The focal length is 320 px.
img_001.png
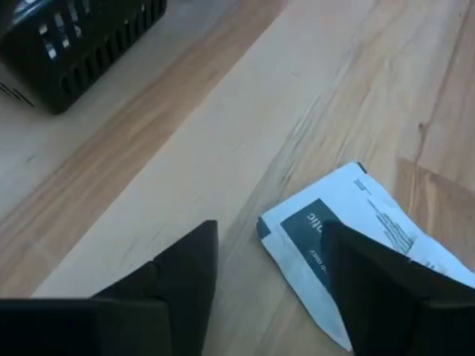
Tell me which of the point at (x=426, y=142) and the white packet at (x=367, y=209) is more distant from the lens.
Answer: I'd go with the point at (x=426, y=142).
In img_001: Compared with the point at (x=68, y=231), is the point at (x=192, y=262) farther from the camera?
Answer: no
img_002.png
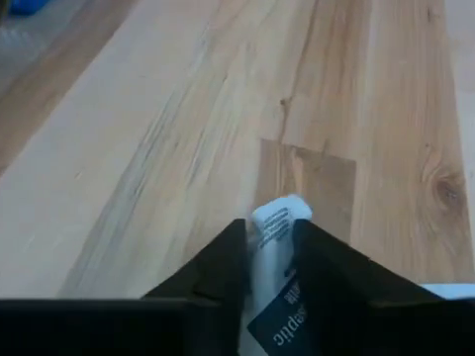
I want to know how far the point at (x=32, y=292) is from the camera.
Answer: Depth: 10.3 cm.
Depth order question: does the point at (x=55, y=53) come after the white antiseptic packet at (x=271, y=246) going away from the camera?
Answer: yes
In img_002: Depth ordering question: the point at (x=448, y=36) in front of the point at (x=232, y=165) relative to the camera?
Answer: no
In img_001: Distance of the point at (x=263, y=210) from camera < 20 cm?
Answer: yes
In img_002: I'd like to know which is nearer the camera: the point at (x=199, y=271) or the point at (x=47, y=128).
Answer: the point at (x=199, y=271)
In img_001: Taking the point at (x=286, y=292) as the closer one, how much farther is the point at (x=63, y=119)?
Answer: That's about 3.1 cm.
